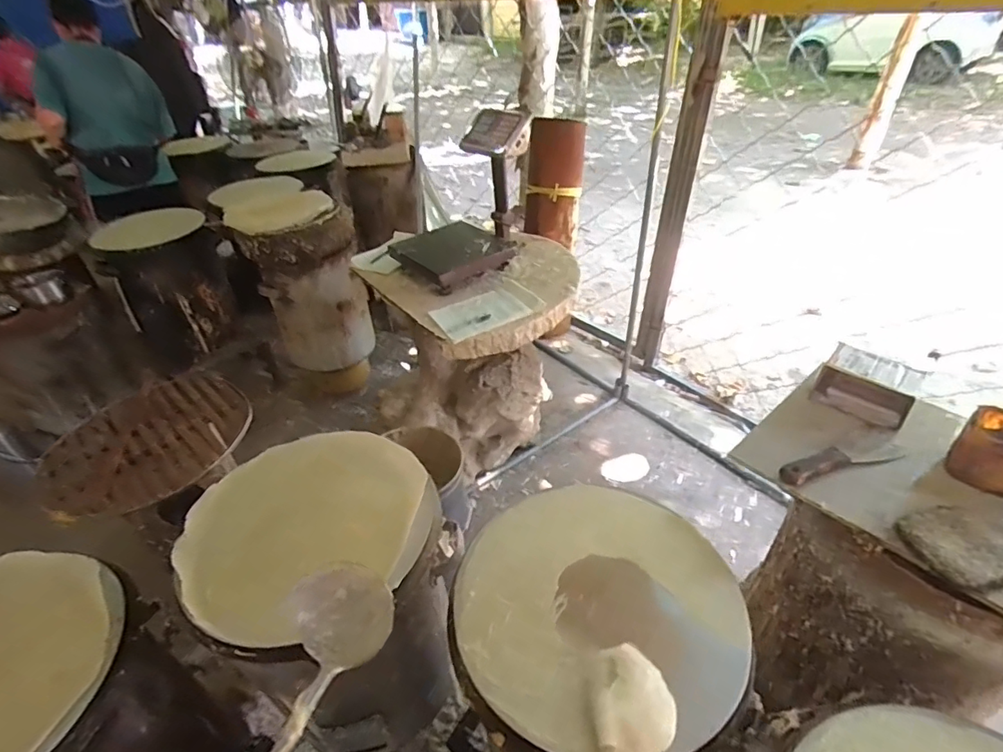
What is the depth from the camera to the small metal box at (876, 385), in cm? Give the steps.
Edge pixels: (819, 369), (913, 404)
True size parallel to the image plane: about 16.4 cm
Size in pixels = sqrt((913 - 819)^2 + (404 - 369)^2) = 100 px
Focal length: about 510 px
Depth = focal length * true size / size in pixels = 510 * 16.4 / 100 = 83.6 cm
